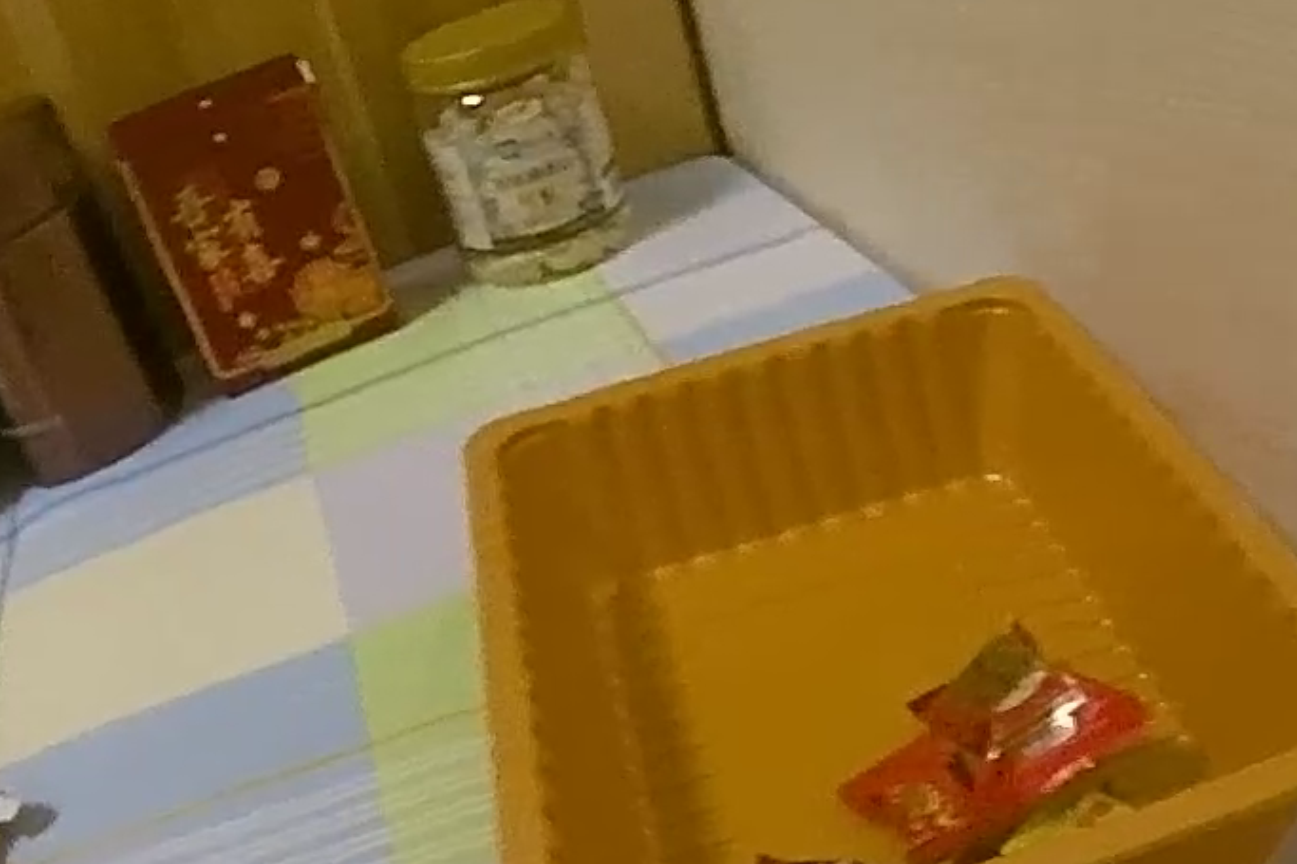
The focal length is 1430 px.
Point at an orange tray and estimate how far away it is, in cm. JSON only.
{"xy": [720, 561], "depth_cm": 51.0}
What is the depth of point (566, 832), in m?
0.351
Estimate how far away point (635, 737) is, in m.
0.445
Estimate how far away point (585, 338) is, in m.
0.692
